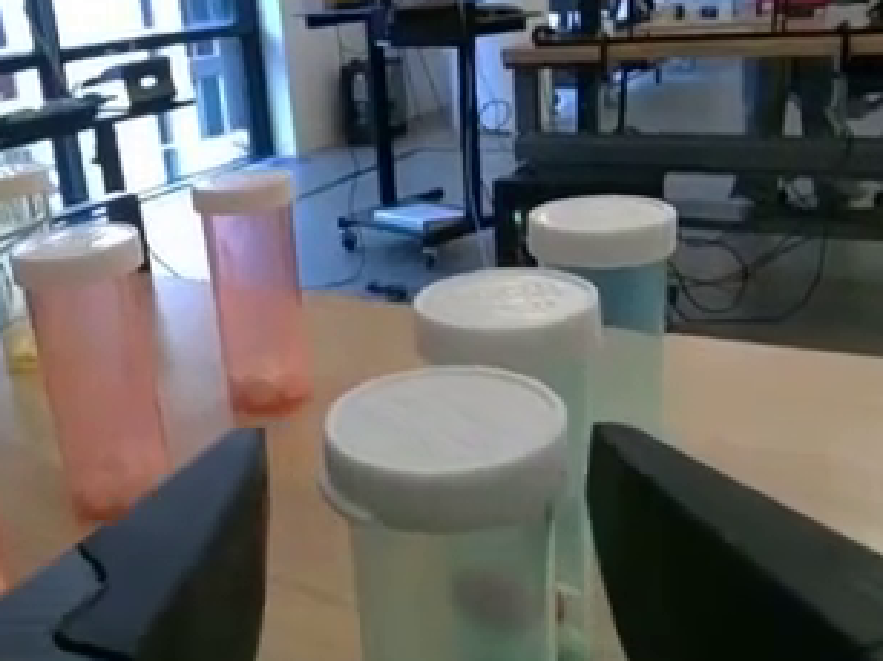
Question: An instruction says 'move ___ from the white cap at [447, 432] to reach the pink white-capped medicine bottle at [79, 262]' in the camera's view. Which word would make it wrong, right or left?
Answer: right

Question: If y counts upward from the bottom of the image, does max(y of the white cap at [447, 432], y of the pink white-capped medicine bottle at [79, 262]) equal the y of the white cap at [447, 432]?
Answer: no

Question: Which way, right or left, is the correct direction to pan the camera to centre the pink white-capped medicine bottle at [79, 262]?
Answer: left

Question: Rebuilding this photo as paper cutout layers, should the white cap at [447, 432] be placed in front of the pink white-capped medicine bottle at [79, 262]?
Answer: yes

